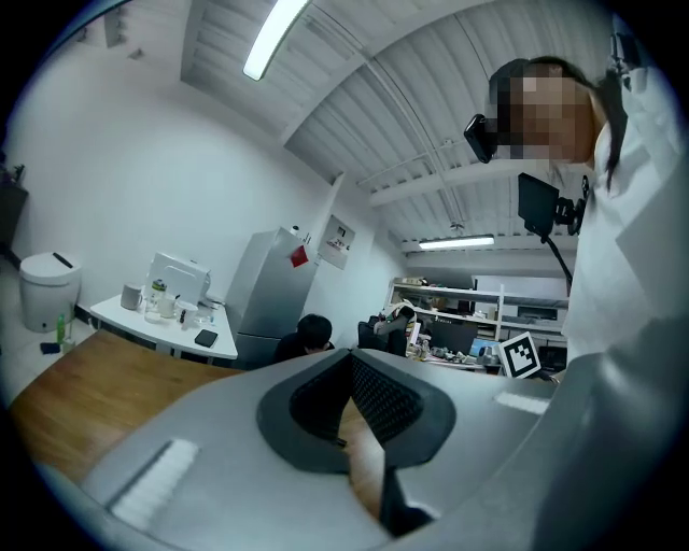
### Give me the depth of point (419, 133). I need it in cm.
The depth is 113 centimeters.

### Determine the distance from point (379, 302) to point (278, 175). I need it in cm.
Best guess: 268 centimeters.

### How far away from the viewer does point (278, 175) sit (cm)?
170 centimeters, roughly.

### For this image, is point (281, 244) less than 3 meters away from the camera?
yes

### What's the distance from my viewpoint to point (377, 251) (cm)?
301 centimeters.

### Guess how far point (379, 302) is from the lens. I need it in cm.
Approximately 309 centimeters.

